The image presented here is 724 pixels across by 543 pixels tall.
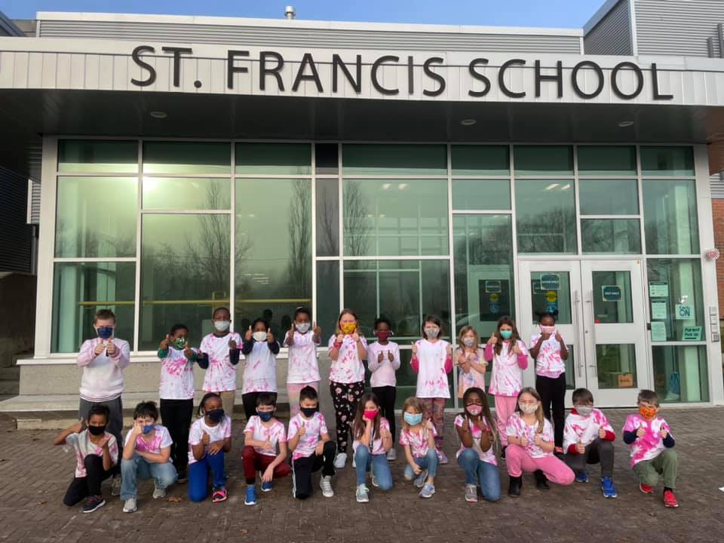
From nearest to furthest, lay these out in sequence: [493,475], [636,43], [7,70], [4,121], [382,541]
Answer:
1. [382,541]
2. [493,475]
3. [7,70]
4. [4,121]
5. [636,43]

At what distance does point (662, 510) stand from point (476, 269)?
484cm

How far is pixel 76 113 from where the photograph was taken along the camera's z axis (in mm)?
7473

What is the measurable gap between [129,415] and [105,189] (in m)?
3.68

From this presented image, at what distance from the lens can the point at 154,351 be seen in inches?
324

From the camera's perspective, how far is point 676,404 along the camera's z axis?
870cm

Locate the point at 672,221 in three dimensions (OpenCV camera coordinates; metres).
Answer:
(5.46, -0.88, 9.12)

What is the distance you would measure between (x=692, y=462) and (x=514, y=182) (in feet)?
16.4

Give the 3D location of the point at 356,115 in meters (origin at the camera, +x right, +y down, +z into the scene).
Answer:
(-0.08, -2.32, 7.72)

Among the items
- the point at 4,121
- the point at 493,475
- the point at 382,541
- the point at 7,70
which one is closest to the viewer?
the point at 382,541

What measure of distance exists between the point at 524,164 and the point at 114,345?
7.08 meters

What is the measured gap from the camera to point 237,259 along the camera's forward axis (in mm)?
8531

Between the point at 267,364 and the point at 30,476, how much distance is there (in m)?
2.73

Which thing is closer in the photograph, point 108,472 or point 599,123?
point 108,472

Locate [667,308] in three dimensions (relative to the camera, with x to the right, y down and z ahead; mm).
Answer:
(5214, 638, 8852)

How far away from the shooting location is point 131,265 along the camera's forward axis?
8.38 meters

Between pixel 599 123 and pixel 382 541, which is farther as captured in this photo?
pixel 599 123

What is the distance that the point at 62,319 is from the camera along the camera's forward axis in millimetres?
8250

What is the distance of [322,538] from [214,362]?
231 centimetres

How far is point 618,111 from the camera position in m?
7.59

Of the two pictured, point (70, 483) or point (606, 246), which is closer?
point (70, 483)

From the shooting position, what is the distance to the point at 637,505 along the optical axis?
4.59m

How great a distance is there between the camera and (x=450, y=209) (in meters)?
8.88
